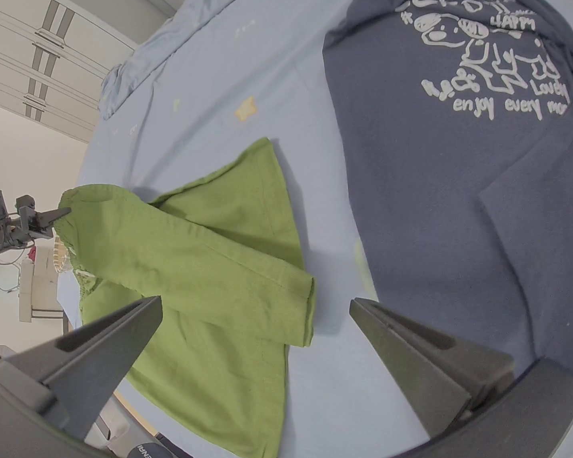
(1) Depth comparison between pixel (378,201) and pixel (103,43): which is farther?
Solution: pixel (103,43)
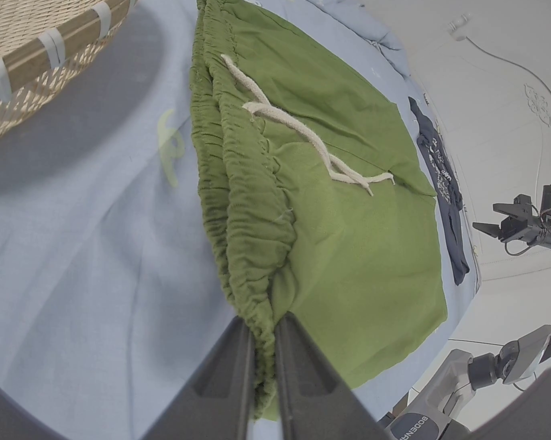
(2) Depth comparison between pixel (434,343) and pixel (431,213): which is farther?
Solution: pixel (431,213)
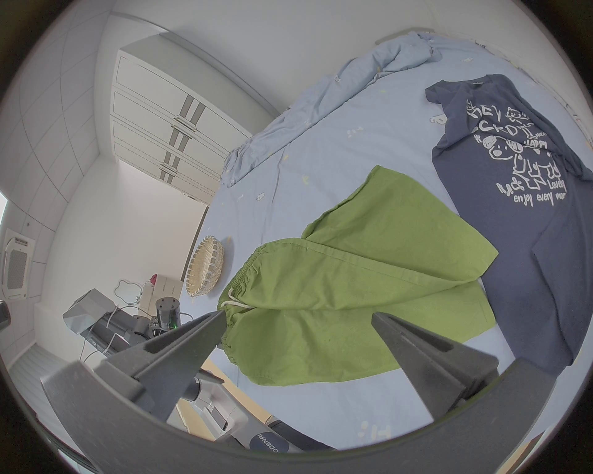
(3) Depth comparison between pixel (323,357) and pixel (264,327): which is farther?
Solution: pixel (264,327)
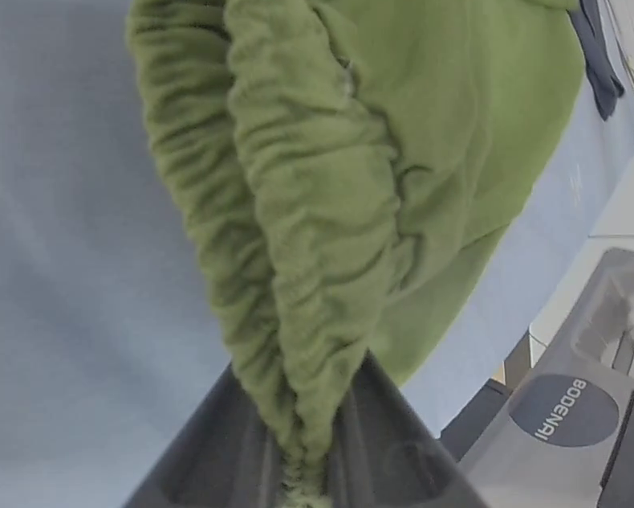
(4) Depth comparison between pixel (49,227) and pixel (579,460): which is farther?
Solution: pixel (579,460)
